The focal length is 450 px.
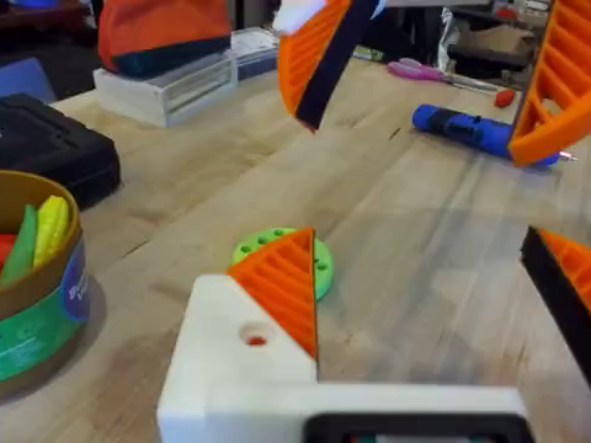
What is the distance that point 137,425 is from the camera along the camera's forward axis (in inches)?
11.32

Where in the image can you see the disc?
(321, 267)

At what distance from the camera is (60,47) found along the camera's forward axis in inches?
121.87

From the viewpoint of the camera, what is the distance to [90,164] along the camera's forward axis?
0.44 metres

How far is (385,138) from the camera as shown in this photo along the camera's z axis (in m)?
0.64

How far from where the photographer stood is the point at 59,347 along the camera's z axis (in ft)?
0.98

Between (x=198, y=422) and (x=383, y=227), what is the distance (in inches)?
15.00

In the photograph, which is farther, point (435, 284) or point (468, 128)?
point (468, 128)

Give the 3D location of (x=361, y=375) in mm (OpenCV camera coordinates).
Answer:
(49, 114, 327)

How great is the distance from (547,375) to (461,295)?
0.303 ft

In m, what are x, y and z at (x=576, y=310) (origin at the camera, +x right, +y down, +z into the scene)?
(0.102, 0.032, 0.158)

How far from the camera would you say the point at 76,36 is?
3.37 meters

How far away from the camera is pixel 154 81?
59.2 cm

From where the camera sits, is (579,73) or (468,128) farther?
(468,128)

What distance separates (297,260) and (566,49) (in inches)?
4.82

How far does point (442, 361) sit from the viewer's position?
34.1 cm

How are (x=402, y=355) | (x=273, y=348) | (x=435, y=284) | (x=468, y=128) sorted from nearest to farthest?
(x=273, y=348), (x=402, y=355), (x=435, y=284), (x=468, y=128)

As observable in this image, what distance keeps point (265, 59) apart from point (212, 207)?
1.356ft
